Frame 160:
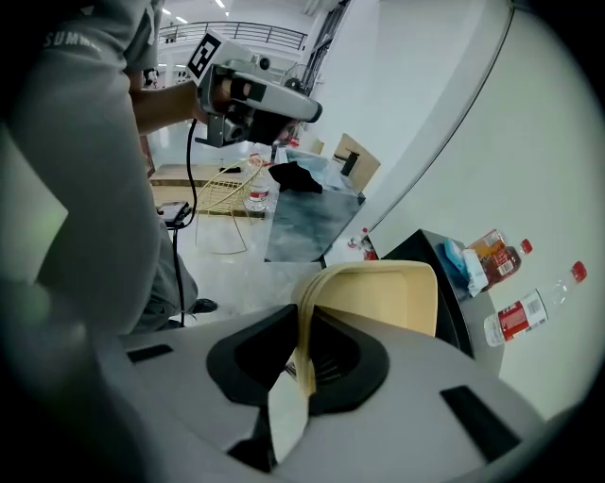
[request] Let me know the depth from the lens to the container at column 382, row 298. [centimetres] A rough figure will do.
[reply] 15
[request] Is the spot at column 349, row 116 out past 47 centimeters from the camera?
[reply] yes
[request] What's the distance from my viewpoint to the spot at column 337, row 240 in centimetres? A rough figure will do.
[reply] 116
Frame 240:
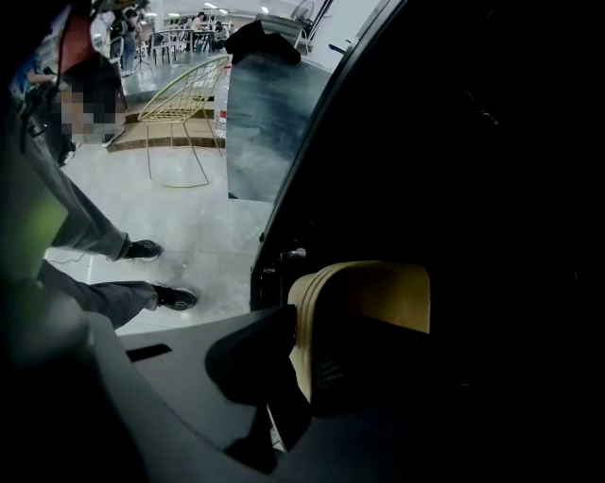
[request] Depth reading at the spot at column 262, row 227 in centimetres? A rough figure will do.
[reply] 92
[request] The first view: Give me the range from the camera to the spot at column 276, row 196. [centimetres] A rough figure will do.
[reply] 75
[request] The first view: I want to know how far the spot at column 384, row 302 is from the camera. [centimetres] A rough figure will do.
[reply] 15
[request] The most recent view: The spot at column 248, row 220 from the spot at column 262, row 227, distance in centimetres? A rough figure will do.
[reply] 10
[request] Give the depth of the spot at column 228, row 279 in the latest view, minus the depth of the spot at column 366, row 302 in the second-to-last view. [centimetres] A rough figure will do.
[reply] 59
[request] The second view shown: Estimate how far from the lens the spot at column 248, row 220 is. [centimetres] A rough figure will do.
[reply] 90
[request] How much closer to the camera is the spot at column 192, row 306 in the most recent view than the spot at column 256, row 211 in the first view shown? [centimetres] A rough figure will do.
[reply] 86
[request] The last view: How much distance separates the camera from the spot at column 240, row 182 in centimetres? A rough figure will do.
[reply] 78
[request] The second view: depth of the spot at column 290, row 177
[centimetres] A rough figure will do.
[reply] 14
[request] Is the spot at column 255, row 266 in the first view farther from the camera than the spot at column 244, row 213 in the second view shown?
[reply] yes
